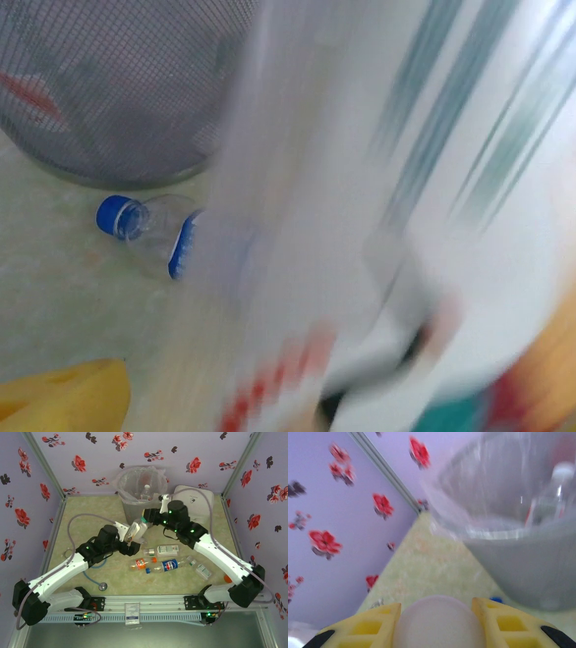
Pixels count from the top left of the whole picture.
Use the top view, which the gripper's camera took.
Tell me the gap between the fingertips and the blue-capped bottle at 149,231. 9.8 inches
